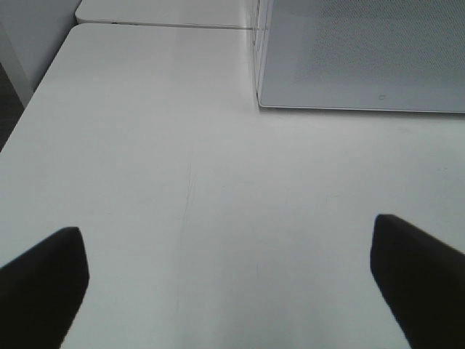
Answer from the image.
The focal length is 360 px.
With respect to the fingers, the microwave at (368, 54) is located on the right.
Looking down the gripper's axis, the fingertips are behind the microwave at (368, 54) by 38.8 centimeters.
